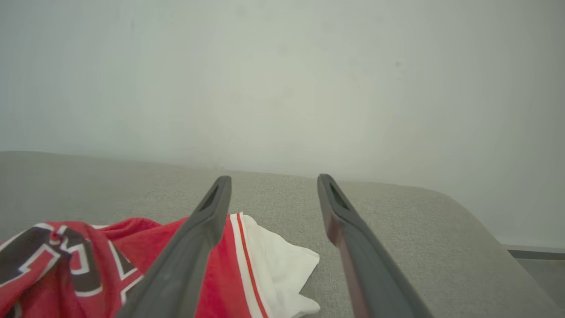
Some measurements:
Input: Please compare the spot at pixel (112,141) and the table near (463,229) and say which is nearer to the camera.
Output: the table near (463,229)
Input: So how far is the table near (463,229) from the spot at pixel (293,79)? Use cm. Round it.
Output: 42 cm
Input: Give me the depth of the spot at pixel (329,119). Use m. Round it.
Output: 0.53 m
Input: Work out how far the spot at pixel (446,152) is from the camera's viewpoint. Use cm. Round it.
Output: 54 cm
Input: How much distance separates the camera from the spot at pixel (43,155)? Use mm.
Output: 449 mm
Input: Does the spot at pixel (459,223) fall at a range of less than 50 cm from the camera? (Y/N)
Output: Y
